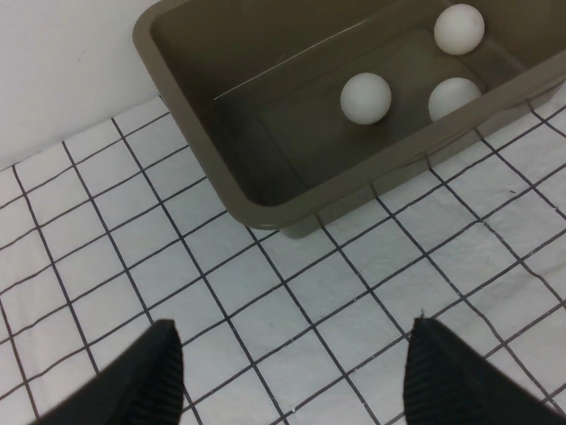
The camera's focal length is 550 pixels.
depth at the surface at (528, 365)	34.8cm
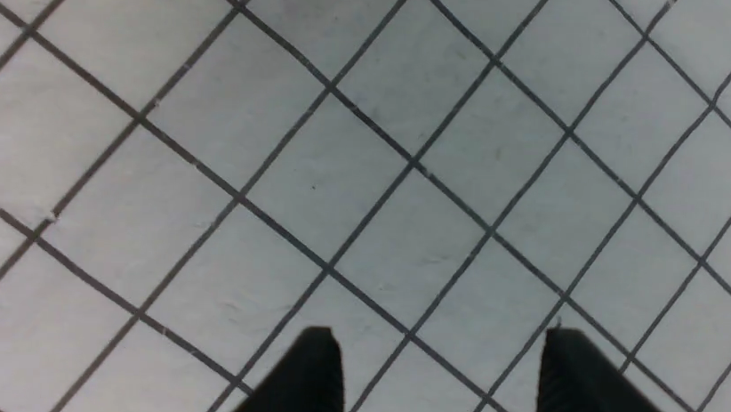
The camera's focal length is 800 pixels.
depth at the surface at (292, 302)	27.2cm
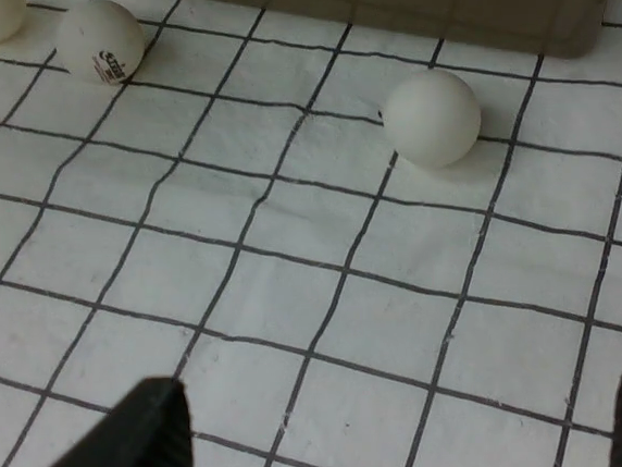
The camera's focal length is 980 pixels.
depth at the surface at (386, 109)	40.3cm
